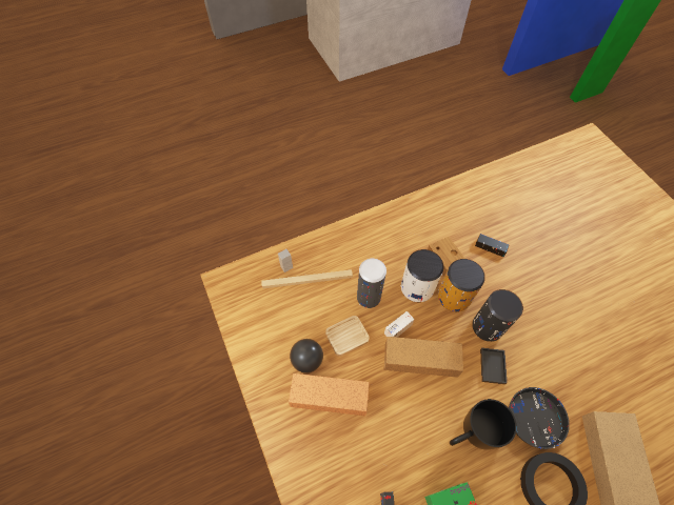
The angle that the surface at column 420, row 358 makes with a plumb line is 90 degrees.
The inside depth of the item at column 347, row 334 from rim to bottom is 0.8 cm.
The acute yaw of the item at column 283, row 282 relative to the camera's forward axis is 82 degrees.
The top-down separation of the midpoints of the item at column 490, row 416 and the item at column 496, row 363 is 12.5 cm.
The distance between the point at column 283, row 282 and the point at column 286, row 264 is 4.0 cm.
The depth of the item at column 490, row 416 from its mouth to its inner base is 5.9 cm.
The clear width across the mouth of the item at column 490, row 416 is 7.6 cm.
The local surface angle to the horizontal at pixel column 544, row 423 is 0 degrees.
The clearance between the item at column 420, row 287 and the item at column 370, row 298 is 4.8 cm.
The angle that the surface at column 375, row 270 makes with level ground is 0 degrees.
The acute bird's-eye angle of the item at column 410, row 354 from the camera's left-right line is 6 degrees.
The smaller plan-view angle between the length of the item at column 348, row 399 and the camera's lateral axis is 7 degrees.
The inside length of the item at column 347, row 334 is 6.7 cm.
